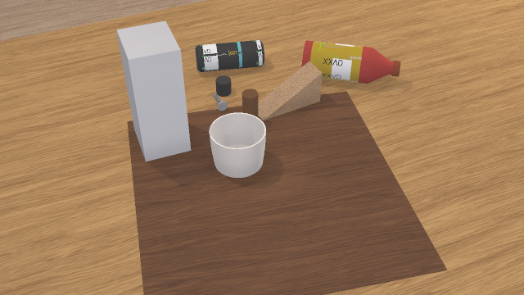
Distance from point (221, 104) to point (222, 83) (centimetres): 4.9 cm
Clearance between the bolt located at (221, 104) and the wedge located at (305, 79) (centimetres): 4.5 cm
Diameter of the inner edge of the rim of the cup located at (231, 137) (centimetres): 8.6 cm
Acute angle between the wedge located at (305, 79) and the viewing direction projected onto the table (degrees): 61°
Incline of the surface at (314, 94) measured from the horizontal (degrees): 90°
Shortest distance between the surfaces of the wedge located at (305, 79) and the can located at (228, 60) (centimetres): 9.5 cm
